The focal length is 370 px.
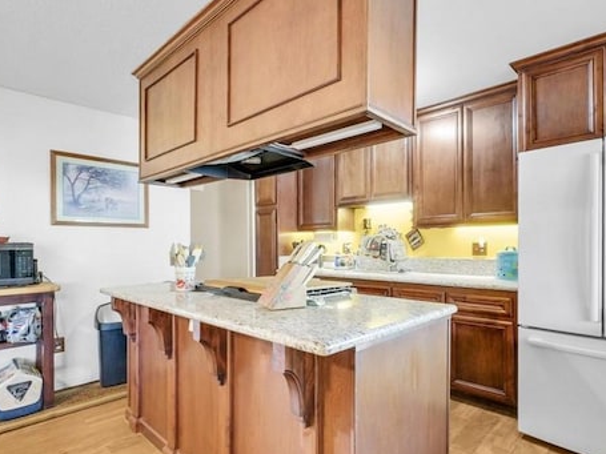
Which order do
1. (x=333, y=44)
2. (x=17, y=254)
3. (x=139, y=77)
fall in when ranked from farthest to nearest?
(x=17, y=254), (x=139, y=77), (x=333, y=44)

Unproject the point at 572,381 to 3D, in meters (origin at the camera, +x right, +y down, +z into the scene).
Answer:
(1.52, 0.87, 1.97)

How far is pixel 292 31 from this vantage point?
1.32 meters

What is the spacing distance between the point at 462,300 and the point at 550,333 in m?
0.68

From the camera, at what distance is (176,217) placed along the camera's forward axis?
13.0 feet

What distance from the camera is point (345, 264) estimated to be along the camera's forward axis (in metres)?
3.95

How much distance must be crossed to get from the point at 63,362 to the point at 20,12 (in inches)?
102

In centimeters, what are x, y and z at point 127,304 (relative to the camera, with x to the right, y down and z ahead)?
(-112, 50, 244)

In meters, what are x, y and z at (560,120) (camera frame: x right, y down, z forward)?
(1.51, -0.62, 2.12)

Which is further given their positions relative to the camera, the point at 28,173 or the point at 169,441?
the point at 28,173

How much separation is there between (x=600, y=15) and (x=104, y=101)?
3578 millimetres

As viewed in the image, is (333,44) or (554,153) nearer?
(333,44)

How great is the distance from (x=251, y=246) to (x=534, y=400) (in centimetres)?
326

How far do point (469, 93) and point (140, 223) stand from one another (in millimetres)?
3194

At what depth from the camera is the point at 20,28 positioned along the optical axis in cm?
228

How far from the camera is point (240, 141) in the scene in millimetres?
1542

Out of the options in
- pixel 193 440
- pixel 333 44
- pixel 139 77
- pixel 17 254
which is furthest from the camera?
pixel 17 254

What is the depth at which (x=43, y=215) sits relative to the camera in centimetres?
320

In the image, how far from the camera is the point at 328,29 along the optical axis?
1.21 meters

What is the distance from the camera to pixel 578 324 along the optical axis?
1948 millimetres

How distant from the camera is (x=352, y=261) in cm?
395

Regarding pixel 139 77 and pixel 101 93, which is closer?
pixel 139 77

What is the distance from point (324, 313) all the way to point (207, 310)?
0.48 meters
